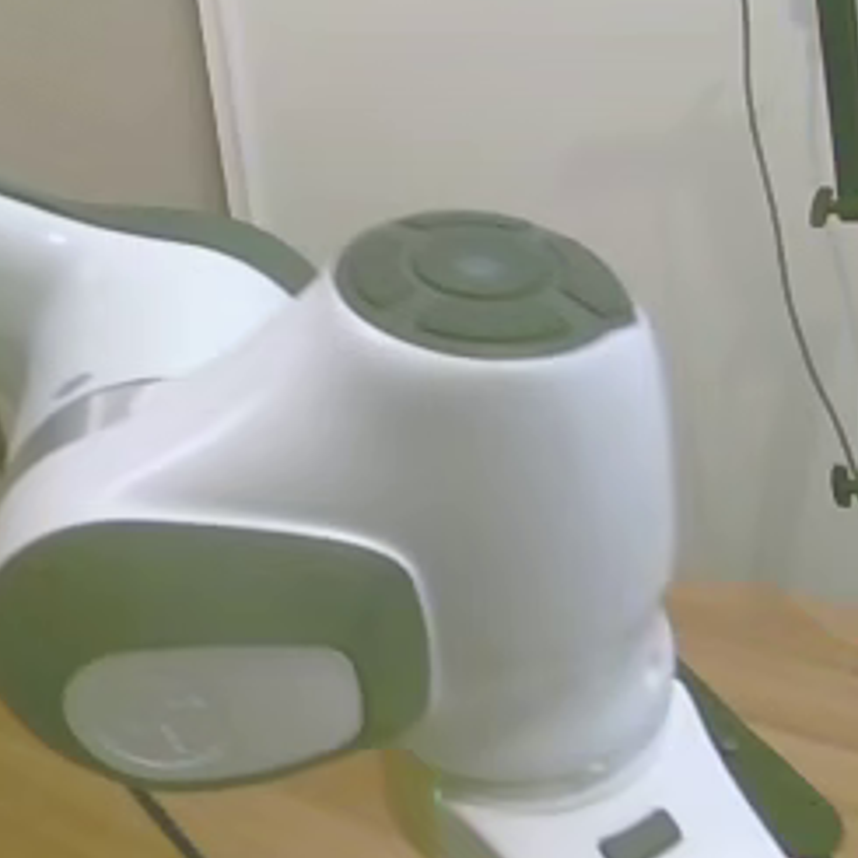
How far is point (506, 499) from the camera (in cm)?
31.0
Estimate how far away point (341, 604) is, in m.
0.310
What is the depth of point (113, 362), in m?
0.368
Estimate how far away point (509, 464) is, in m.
0.306
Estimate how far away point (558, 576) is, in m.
0.320
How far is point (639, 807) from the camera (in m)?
0.360
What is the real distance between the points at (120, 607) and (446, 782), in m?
0.114
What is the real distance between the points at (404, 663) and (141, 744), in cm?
6.7
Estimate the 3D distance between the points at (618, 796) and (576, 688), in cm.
3.9
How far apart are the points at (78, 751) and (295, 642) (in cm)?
6.8
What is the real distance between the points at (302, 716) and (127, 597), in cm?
5.1
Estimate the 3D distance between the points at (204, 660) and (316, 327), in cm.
8.0
